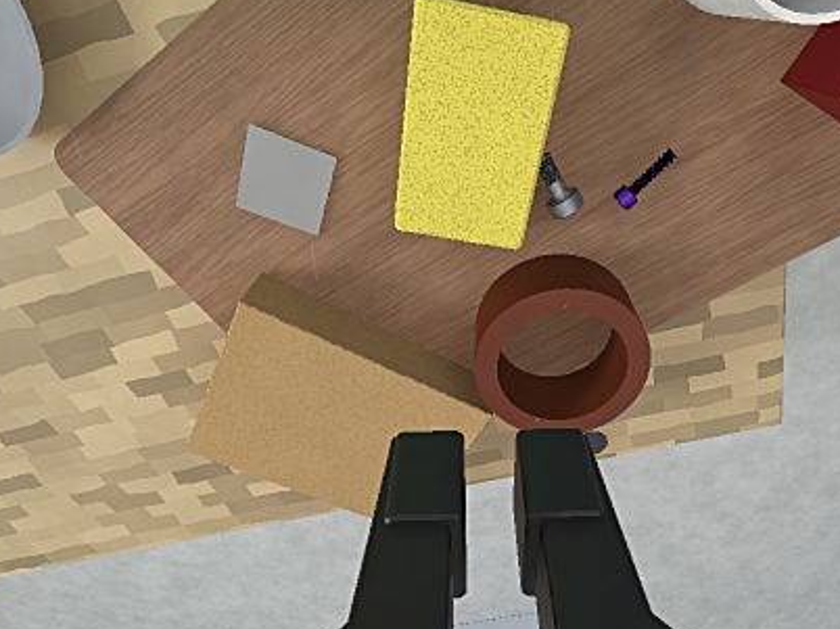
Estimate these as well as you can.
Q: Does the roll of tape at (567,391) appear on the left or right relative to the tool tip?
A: Should be right.
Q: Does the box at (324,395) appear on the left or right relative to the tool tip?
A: Should be left.
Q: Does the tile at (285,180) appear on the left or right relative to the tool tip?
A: Should be left.
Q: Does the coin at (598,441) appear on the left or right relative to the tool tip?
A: Should be right.
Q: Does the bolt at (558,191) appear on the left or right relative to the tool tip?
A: Should be right.
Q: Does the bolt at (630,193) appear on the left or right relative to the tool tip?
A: Should be right.
